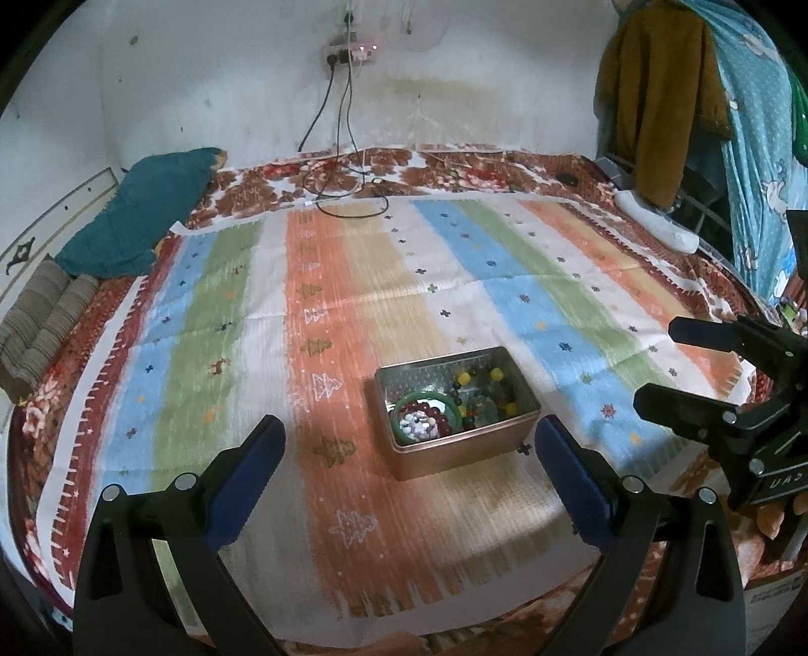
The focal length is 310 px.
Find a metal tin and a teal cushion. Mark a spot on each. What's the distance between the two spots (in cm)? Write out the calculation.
Metal tin: at (410, 461), depth ≈ 24.8 cm
Teal cushion: at (164, 187), depth ≈ 60.8 cm
Offset across the image ≈ 87.7 cm
Depth offset = 60.8 − 24.8 = 36.0 cm
Straight-line distance = √(offset across the image² + depth offset²) = √(87.7² + 36.0²) = 94.8 cm
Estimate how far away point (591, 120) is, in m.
1.006
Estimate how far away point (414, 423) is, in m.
0.318
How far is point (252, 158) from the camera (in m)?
0.876
